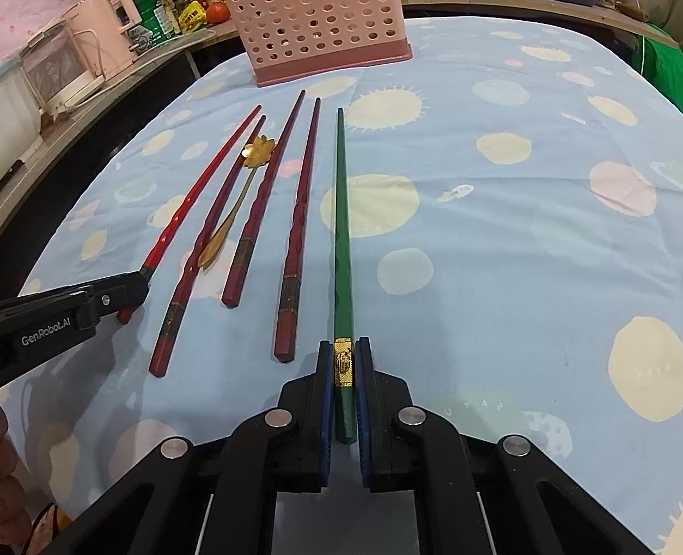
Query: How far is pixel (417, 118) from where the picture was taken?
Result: 0.218 meters
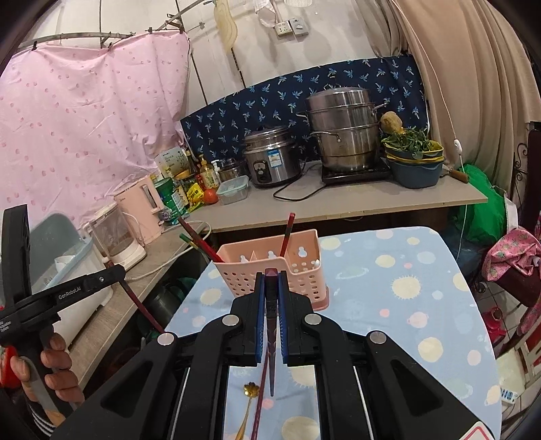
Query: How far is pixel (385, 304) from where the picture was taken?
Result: 0.329 meters
